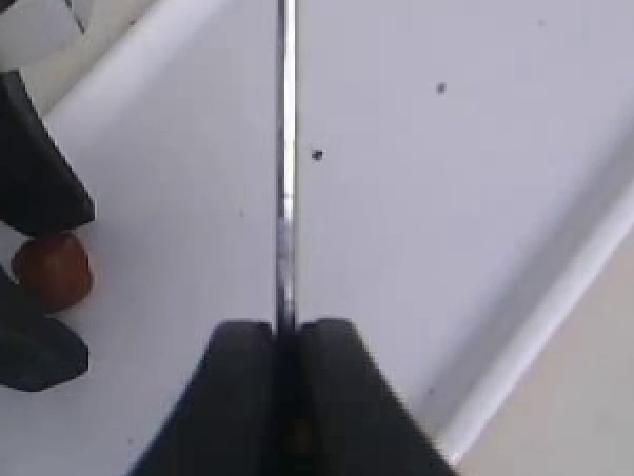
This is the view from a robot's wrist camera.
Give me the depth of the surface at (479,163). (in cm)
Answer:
The distance between the lens and the surface at (479,163) is 29.8 cm.
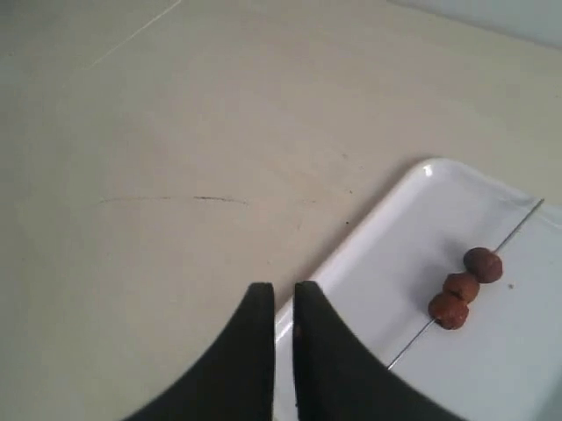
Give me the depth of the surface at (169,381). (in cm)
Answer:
The distance between the lens and the surface at (169,381) is 7.2 cm.
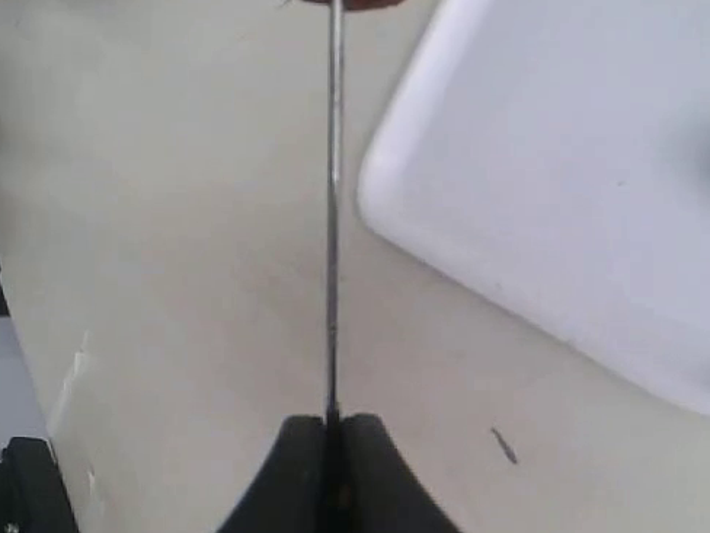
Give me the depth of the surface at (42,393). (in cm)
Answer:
The distance between the lens and the surface at (42,393) is 53.9 cm.
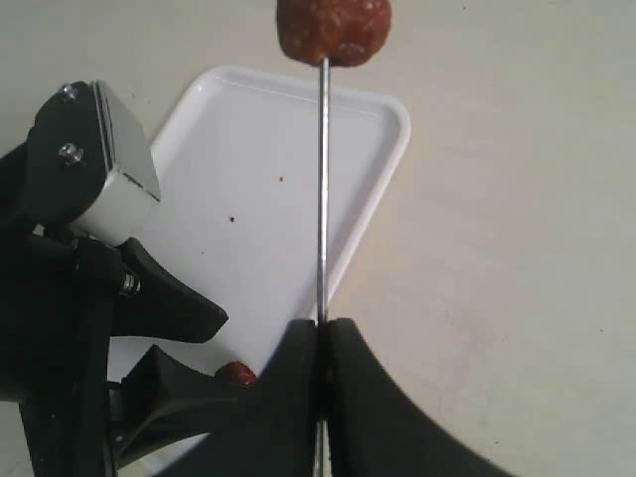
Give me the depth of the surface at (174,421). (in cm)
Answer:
The distance between the lens and the surface at (174,421) is 18.3 cm.
